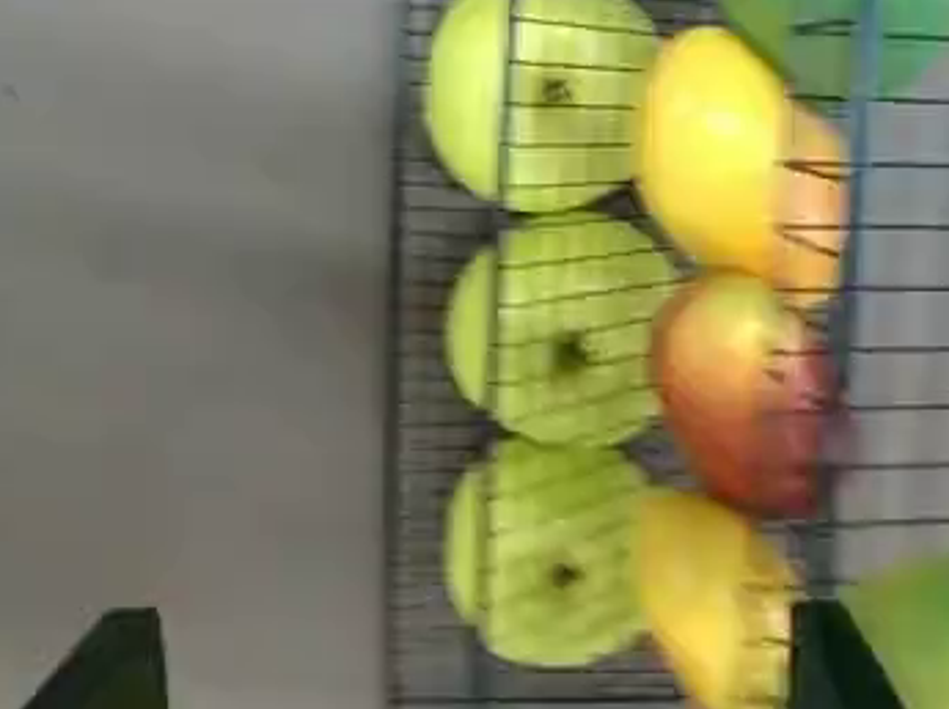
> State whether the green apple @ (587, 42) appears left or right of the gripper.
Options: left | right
right
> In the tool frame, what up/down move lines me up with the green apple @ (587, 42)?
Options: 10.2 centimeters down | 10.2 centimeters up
10.2 centimeters up
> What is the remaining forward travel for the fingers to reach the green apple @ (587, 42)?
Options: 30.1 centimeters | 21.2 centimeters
30.1 centimeters
